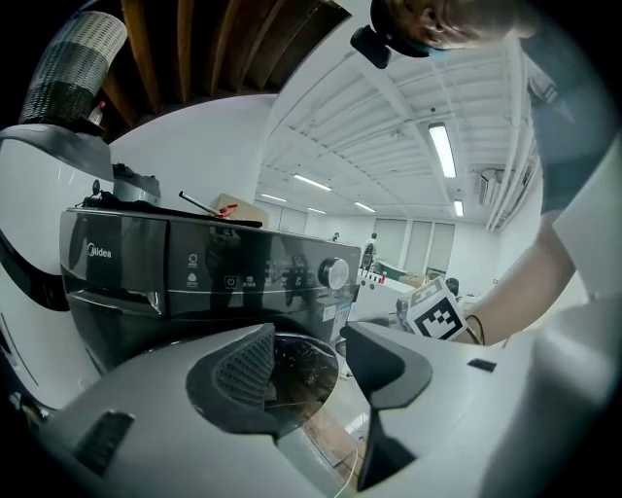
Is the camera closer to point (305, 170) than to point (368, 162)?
No.
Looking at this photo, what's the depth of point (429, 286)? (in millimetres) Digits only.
191
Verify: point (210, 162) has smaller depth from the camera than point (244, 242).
No.
